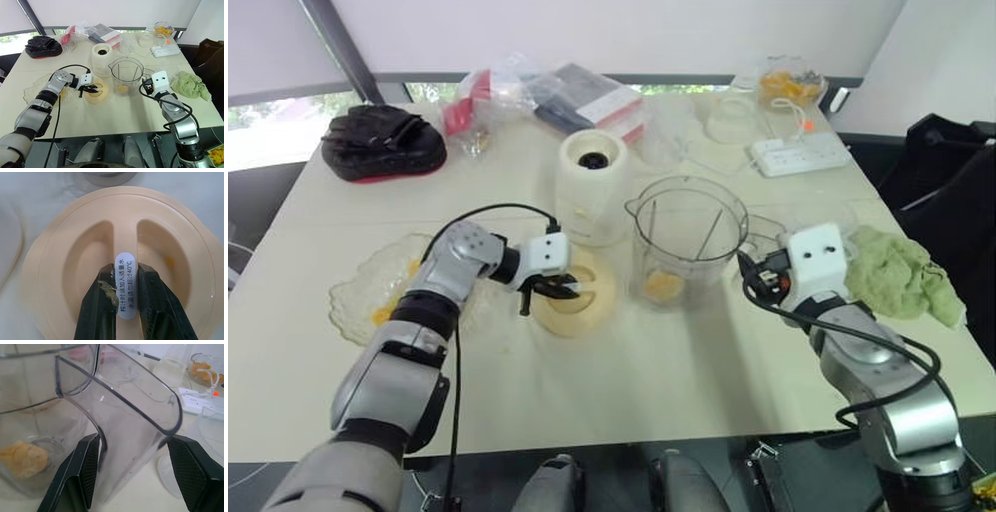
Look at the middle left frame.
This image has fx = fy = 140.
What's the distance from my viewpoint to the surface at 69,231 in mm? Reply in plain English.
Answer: It's roughly 111 mm from the lens.
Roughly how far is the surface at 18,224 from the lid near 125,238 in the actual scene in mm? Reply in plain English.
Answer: Straight line: 113 mm.
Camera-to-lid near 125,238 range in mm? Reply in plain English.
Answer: 102 mm, roughly.
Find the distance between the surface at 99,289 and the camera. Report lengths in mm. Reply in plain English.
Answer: Looks like 70 mm.
